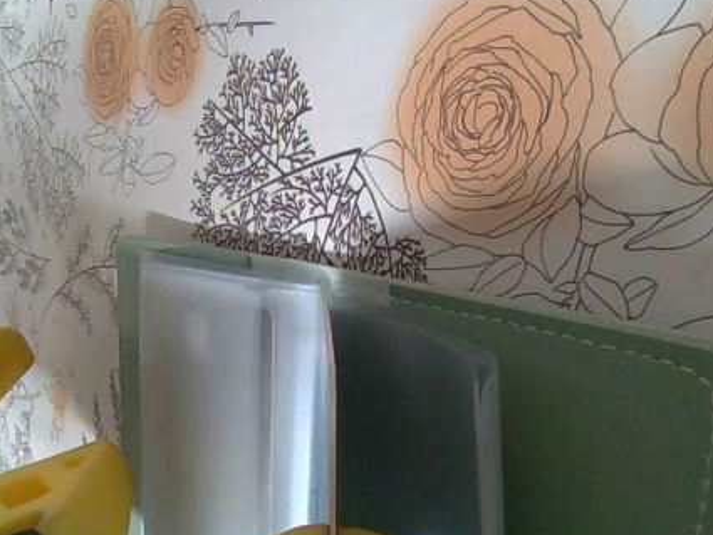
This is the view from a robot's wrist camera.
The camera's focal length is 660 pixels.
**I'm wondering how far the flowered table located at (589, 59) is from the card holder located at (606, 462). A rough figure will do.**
The estimated distance from the flowered table located at (589, 59) to the card holder located at (606, 462) is 6 centimetres.

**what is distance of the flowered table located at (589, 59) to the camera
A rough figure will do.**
Along the camera's viewing axis, the flowered table located at (589, 59) is 10 centimetres out.

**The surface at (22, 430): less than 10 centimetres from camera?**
no

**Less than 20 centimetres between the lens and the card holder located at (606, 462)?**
yes

